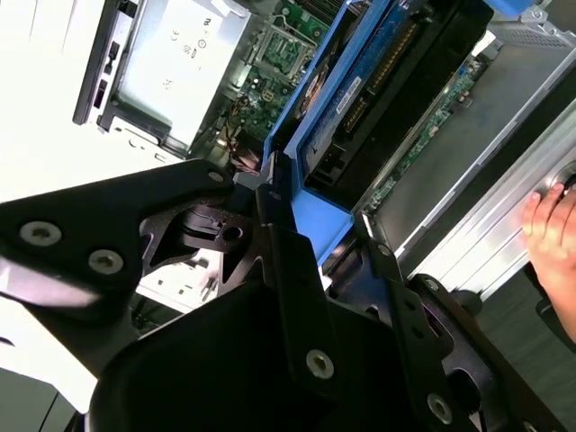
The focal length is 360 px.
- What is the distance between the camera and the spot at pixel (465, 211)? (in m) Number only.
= 0.337
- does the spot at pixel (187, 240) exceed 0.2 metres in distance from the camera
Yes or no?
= No.
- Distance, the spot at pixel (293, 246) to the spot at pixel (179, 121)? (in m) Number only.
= 0.267
